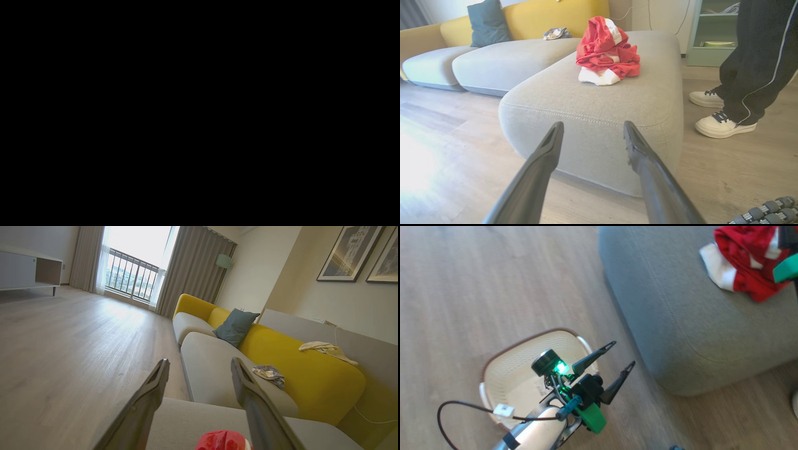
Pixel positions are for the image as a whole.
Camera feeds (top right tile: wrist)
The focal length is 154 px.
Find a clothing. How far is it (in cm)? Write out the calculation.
Pixel: (607, 52)
Opposite edges: (607, 18), (607, 85)
Apparent size = 85 - 18 = 67 px
Physical size ≈ 18.2 cm
Depth = focal length · physical size / apparent size = 154 · 18.2 / 67 = 41.8 cm
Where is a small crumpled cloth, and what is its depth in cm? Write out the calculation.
Pixel: (555, 33)
Opposite edges: (542, 35), (569, 31)
Apparent size = √((569 - 542)² + (35 - 31)²) = 27 px
Physical size ≈ 19.7 cm
Depth = focal length · physical size / apparent size = 154 · 19.7 / 27 = 112.4 cm
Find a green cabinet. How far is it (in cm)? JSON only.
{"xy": [710, 31], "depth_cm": 136.5}
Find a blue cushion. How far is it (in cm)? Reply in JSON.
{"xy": [488, 23], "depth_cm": 136.2}
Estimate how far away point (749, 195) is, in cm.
48.1
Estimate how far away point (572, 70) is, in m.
0.532
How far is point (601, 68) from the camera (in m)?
0.434
